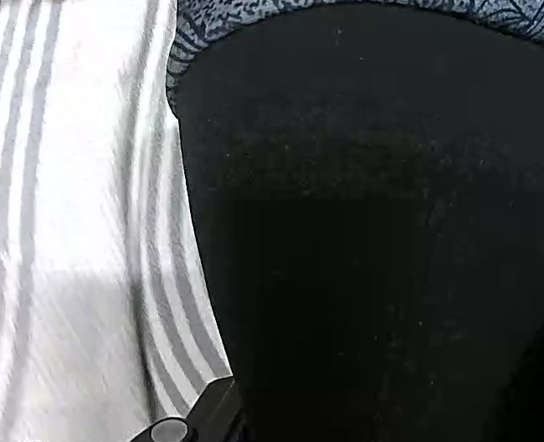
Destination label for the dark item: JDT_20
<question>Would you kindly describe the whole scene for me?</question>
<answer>A large black surface, which looks like fabric, fills most of the view, with a blue-grey and black patterned material along its top edge. To the left lies white cloth with grey stripes, and part of a dark object shows at the bottom edge.</answer>
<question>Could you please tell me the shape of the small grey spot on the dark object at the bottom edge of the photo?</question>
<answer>Round, roughly circular</answer>
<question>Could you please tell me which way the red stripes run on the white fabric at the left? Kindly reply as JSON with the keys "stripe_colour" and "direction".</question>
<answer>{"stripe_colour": "grey, not red", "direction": "roughly top to bottom"}</answer>
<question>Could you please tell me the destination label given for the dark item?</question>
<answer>JDT_20</answer>
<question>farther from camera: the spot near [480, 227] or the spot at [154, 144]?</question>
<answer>the spot at [154, 144]</answer>
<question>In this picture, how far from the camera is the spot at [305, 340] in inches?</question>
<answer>approx. 4.0 inches</answer>
